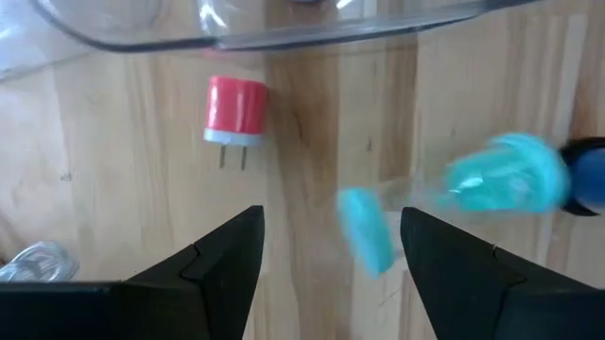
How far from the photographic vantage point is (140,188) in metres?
0.202

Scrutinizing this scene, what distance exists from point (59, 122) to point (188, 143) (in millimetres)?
88

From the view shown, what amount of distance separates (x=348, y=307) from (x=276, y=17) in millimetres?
189

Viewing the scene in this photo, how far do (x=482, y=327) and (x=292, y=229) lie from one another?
14.2 cm

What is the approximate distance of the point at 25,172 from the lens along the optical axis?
0.206 m

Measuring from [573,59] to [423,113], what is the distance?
85mm

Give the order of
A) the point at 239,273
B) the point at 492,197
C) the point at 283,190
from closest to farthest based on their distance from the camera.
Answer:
the point at 239,273 → the point at 492,197 → the point at 283,190

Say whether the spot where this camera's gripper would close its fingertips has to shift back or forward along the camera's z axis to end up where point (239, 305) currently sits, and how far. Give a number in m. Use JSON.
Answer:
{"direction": "back", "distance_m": 0.029}

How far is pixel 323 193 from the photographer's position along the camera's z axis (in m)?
0.194

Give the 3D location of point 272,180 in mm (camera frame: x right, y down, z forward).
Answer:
(-20, 5, 195)

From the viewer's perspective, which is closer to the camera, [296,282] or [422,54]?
[422,54]

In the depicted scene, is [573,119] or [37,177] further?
[37,177]

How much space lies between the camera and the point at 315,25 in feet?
0.576

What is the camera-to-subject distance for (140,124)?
194 mm

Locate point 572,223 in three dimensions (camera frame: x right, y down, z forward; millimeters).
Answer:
(164, 31, 186)

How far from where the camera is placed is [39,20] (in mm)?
186

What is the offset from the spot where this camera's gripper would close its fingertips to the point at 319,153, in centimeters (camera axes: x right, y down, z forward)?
(-0.1, -3.1, 8.0)

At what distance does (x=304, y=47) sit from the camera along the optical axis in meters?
0.178

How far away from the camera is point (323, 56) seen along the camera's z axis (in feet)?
0.586

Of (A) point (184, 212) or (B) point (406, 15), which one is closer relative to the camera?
(B) point (406, 15)

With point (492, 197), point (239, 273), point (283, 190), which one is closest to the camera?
point (239, 273)

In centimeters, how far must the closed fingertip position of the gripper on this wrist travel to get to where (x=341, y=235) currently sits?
9.2

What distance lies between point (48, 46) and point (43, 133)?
5.5cm

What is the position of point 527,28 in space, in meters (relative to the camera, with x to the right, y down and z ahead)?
(0.124, -0.080, 0.168)

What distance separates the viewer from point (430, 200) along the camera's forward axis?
0.190 m

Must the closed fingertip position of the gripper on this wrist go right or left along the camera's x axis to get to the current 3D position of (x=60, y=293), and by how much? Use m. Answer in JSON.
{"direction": "left", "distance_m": 0.038}

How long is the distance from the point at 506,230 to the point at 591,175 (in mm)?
53
